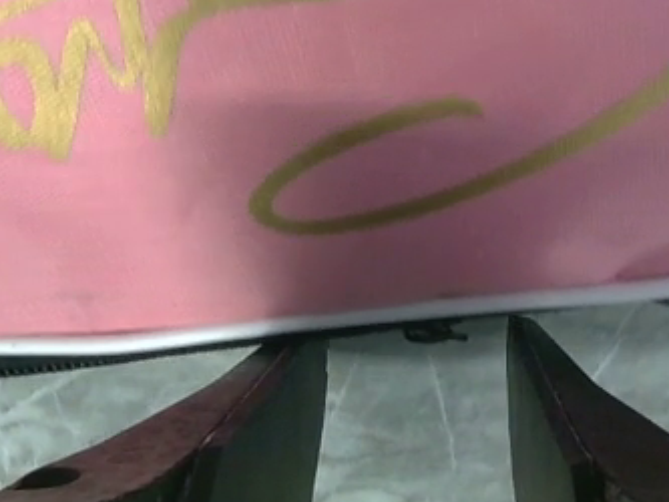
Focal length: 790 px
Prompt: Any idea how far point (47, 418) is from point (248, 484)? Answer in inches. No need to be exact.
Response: Roughly 4 in in a straight line.

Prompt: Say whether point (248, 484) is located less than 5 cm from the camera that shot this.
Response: No.

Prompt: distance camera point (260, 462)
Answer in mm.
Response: 100 mm or so.

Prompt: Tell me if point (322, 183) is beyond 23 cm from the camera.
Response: No.

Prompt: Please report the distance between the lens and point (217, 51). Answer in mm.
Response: It's 90 mm away.

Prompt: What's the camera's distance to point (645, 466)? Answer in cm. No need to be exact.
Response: Maybe 8 cm.

